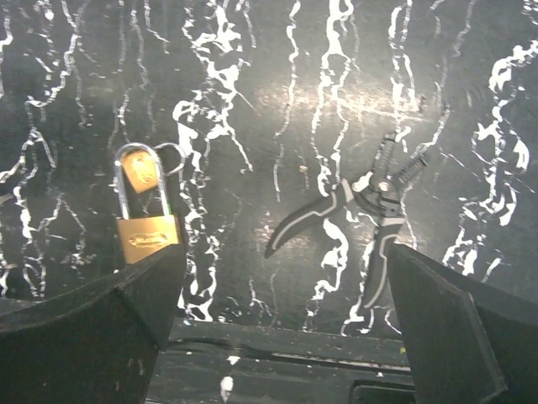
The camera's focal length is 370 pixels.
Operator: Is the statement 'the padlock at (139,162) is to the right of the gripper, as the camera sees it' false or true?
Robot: false
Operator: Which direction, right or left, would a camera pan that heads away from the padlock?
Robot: right
